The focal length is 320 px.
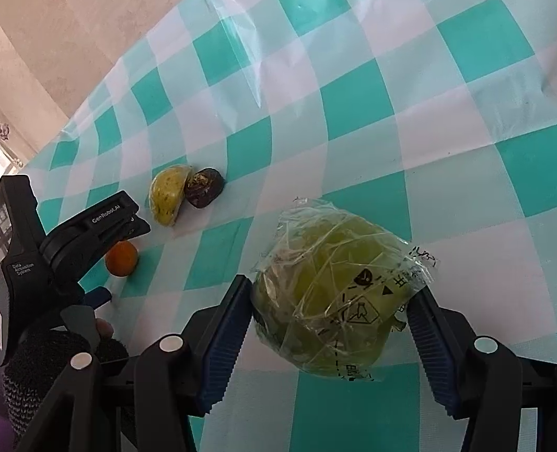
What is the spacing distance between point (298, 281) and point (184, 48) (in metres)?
0.313

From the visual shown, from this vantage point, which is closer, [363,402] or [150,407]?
[150,407]

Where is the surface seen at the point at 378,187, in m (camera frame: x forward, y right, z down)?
(0.185, 0.060, -0.023)

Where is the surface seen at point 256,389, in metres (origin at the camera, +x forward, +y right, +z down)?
(0.151, -0.014, 0.084)

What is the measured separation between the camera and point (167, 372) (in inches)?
2.78

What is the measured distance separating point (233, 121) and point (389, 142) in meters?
0.177

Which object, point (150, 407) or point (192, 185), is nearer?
point (150, 407)

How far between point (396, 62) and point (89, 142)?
0.450 metres

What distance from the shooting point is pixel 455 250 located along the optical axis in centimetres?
13.2

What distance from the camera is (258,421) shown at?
5.43 inches

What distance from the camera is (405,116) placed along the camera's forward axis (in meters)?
0.204

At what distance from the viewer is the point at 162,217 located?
0.297 metres

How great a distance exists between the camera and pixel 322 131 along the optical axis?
0.252m

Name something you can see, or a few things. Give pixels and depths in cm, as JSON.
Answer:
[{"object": "dark fruit", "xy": [204, 186], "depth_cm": 29.0}, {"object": "yellow fruit", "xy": [167, 194], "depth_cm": 28.6}]

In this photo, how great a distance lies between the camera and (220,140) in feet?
1.089

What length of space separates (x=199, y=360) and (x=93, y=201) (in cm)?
39.2

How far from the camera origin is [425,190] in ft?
0.534

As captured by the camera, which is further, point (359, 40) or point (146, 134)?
point (146, 134)
